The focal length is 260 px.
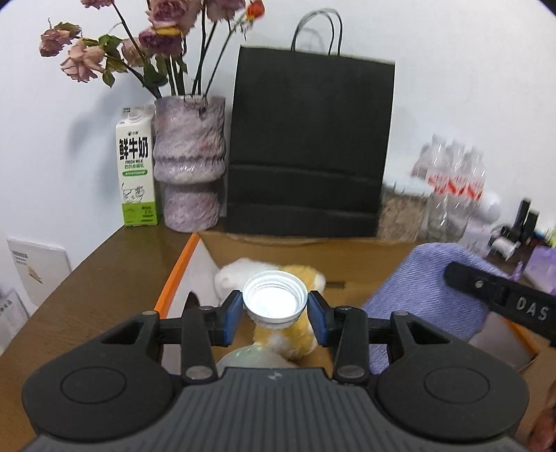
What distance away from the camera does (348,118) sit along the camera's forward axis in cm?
37.0

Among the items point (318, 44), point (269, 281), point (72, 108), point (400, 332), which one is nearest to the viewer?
point (400, 332)

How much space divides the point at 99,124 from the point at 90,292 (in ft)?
1.41

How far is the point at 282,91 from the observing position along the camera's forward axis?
1.187 feet

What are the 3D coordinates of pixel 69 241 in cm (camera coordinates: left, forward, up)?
(63.6, 61.4, -2.8)

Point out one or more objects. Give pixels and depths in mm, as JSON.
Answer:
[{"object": "open cardboard box", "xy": [181, 277], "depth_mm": 226}, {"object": "milk carton", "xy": [136, 167], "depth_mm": 423}, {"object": "white screw cap", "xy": [274, 300], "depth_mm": 136}, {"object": "black paper bag", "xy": [308, 145], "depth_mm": 394}]

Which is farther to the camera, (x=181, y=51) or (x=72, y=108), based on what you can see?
(x=72, y=108)

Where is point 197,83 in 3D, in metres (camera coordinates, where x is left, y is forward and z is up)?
(0.120, 0.342, 0.230)

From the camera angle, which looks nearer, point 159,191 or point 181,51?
point 181,51

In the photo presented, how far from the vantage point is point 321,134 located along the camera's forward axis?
0.39 meters

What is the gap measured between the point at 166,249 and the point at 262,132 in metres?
0.24

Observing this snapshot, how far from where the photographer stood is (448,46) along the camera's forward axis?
37.2cm

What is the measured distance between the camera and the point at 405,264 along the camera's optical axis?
207 millimetres

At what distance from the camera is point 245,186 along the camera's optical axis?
1.372 ft

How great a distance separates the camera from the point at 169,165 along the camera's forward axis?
39.3 centimetres

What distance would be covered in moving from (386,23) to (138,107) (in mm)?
529

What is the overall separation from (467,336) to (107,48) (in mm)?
584

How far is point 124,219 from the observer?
0.46m
